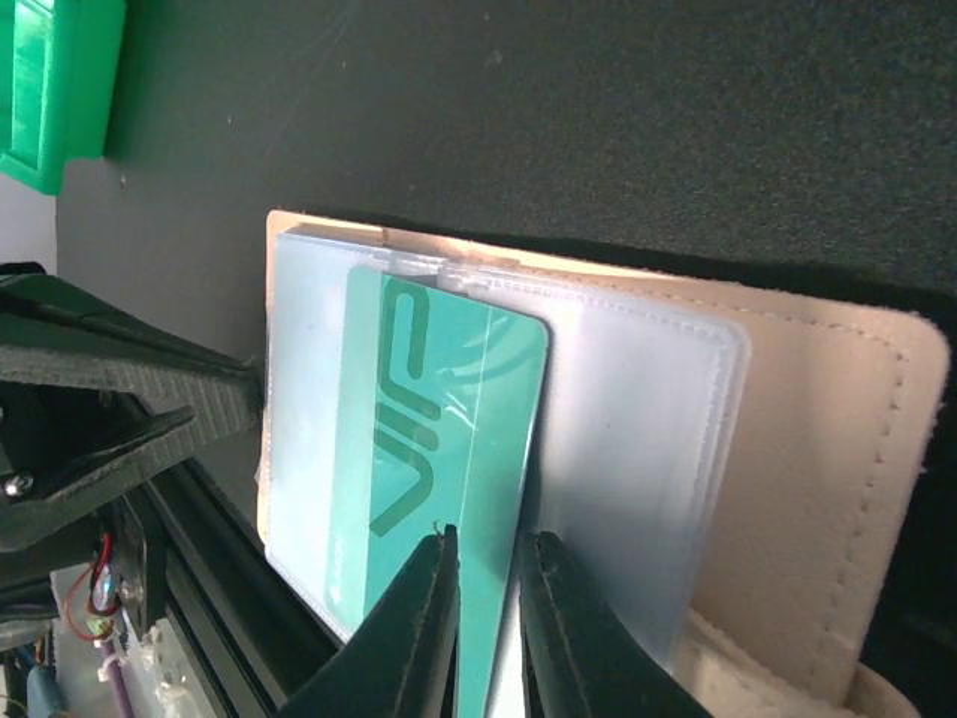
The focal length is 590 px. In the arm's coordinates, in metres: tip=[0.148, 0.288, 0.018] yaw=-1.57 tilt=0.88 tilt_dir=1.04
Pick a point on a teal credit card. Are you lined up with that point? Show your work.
Teal credit card: pixel (443, 370)
Where the gripper would land if lowered straight down: (504, 558)
Gap right in the picture: about -0.013 m
Gap up in the picture: about 0.031 m
Picture right, in the arm's axes = (cos(yaw), sin(yaw)) = (cos(-1.57), sin(-1.57)) = (0.001, -1.000)
Picture up, in the arm's axes = (-sin(yaw), cos(yaw)) = (1.000, 0.001)
Move = gap right * picture right + gap up * picture up = -0.013 * (0.001, -1.000) + 0.031 * (1.000, 0.001) = (0.031, 0.013) m
Goal = tip + move = (0.148, 0.288) + (0.031, 0.013) = (0.179, 0.301) m
Length of the move = sqrt(0.031^2 + 0.013^2) = 0.034 m
Lined up (within 0.02 m)? 0.034 >= 0.02, so no
